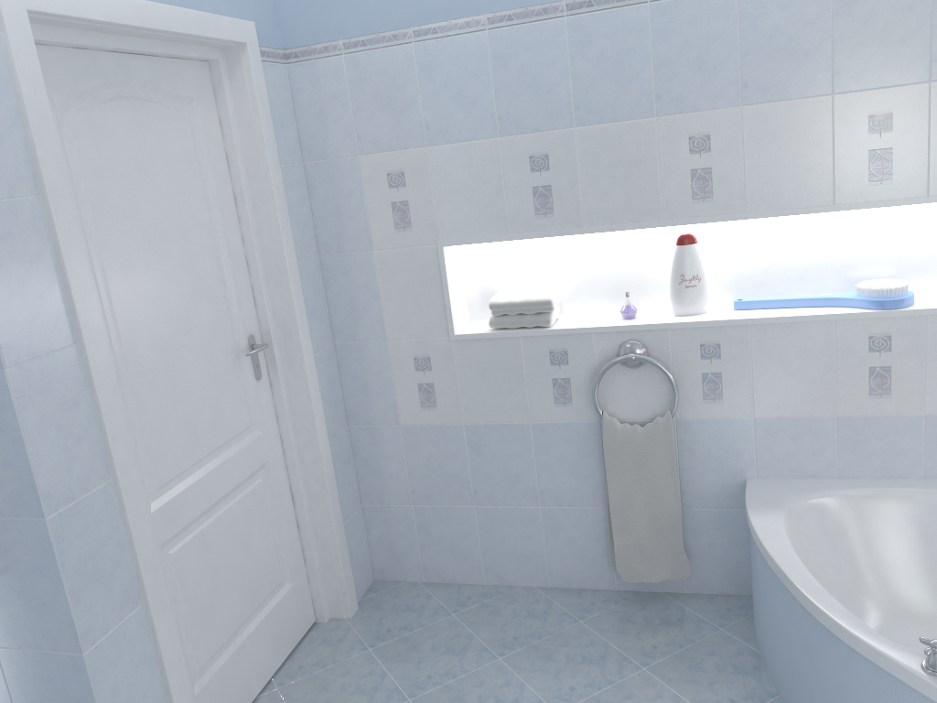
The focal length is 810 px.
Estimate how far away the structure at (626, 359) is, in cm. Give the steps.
Endpoints: (593, 388), (677, 389)
Real span ≈ 28.7 cm
Span in pixels = √((677 - 593)² + (389 - 388)²) = 84 px
Distance = focal length · real span / span in pixels = 810 · 28.7 / 84 = 276.8 cm
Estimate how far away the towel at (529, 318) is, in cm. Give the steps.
Endpoints: (489, 325), (559, 314)
Real span ≈ 25.5 cm
Span in pixels = √((559 - 489)² + (325 - 314)²) = 71 px
Distance = focal length · real span / span in pixels = 810 · 25.5 / 71 = 290.9 cm
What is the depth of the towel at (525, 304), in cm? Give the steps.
Endpoints: (489, 303), (561, 299)
Real span ≈ 25.7 cm
Span in pixels = √((561 - 489)² + (303 - 299)²) = 72 px
Distance = focal length · real span / span in pixels = 810 · 25.7 / 72 = 289.1 cm
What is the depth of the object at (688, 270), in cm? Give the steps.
Endpoints: (688, 233), (688, 315)
Real span ≈ 27.6 cm
Span in pixels = 315 - 233 = 82 px
Distance = focal length · real span / span in pixels = 810 · 27.6 / 82 = 272.6 cm
